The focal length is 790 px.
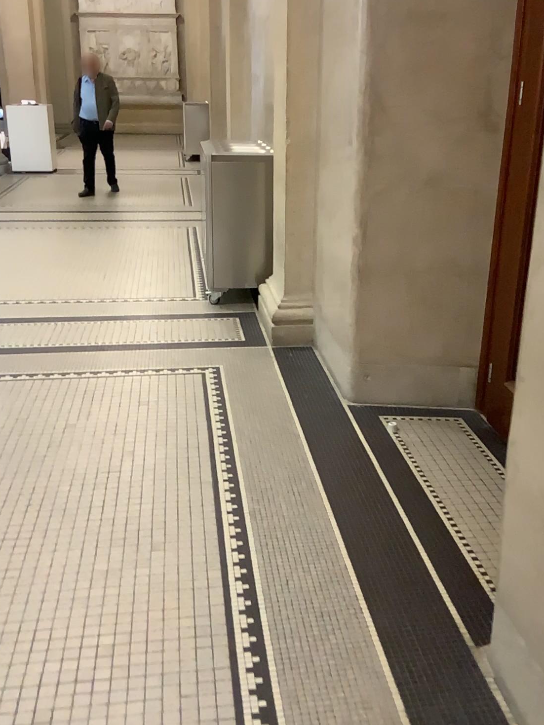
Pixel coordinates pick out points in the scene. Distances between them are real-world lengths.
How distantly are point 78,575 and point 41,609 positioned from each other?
0.58 ft

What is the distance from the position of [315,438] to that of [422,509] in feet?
2.24

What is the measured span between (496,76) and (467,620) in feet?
7.21

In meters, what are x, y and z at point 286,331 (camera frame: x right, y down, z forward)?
(0.08, -0.18, 4.69)

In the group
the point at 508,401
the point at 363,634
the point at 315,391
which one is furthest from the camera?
the point at 315,391

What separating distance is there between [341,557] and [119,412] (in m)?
1.47

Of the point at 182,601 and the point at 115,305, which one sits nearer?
the point at 182,601

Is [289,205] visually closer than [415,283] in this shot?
No

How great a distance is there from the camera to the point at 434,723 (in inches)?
75.6

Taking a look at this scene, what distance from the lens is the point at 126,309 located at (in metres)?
4.96

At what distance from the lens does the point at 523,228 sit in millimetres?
3071

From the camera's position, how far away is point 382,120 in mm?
3326

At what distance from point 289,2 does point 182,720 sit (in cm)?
371

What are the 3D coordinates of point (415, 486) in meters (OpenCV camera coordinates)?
(0.56, 0.48, 3.05)

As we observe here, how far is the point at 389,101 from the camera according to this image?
3.31 m

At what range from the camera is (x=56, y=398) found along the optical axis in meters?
3.83

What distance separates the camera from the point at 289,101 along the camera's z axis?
4468 millimetres

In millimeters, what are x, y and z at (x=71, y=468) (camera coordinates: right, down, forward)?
(-794, 420, 3146)

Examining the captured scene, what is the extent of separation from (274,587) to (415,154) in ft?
6.37

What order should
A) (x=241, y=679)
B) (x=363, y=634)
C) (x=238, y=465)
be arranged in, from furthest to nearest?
(x=238, y=465) > (x=363, y=634) > (x=241, y=679)

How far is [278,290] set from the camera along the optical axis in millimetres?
4743

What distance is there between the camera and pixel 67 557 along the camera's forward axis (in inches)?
101
